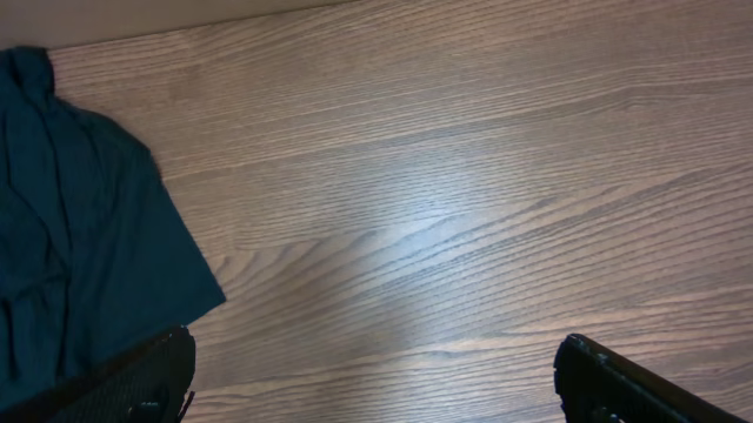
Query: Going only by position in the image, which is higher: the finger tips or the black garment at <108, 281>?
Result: The black garment at <108, 281> is higher in the image.
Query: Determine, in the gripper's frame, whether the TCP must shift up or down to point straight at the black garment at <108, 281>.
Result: Move the gripper down.
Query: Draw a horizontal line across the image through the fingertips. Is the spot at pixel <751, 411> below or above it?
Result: In the image, the spot at pixel <751, 411> is below the fingertips.
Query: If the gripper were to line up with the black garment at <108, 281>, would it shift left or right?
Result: It's left for the black garment at <108, 281>.
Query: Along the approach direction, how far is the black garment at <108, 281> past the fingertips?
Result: Estimated 228 millimeters.
